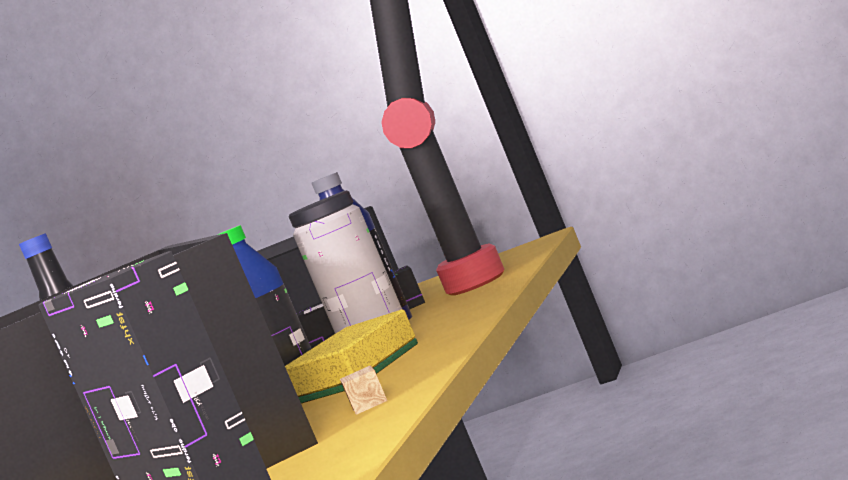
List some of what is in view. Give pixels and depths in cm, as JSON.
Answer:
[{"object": "block", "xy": [363, 389], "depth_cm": 102.7}, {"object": "sponge", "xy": [351, 354], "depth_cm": 113.9}]

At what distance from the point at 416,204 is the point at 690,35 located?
0.956 m

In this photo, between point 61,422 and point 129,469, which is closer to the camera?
point 129,469

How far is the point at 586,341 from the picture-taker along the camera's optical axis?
3.893 m

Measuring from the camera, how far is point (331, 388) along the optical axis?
1.149 meters

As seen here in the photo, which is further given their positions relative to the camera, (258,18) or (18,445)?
(258,18)

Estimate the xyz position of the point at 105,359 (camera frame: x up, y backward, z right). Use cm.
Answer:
(-6.4, -71.0, -17.1)

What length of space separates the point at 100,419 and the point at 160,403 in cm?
7.0

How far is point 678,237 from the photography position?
392.0 cm

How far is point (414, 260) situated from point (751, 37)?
1.198 m

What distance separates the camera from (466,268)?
4.624 ft

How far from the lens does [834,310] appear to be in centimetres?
366.7

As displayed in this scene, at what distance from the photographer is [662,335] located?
13.058ft

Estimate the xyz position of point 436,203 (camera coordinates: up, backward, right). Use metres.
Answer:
(0.039, -1.418, 0.013)

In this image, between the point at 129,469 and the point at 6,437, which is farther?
the point at 6,437

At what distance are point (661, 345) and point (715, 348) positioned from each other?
23.2 cm

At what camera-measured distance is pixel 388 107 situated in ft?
4.592

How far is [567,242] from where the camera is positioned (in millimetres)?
1539
